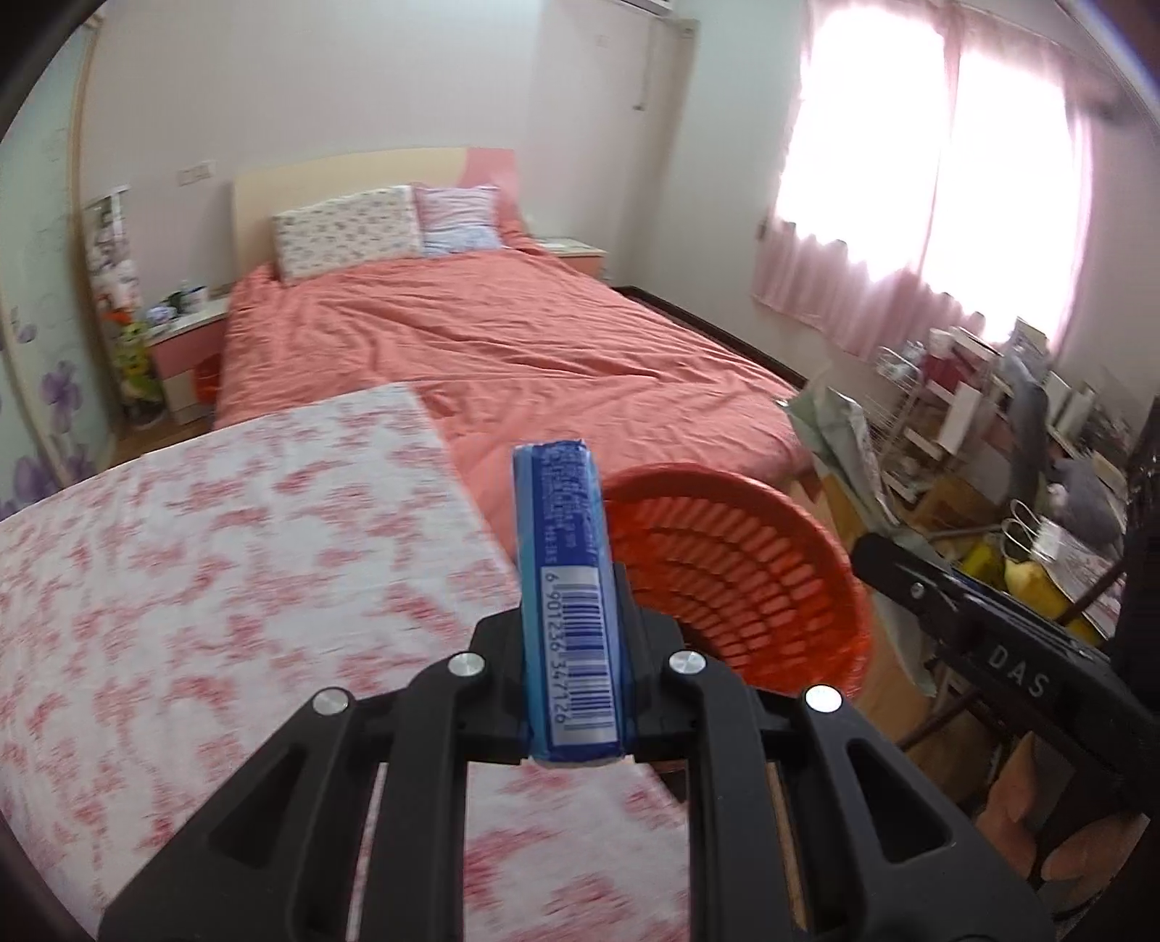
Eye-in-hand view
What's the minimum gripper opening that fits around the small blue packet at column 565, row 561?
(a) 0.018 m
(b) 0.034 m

a

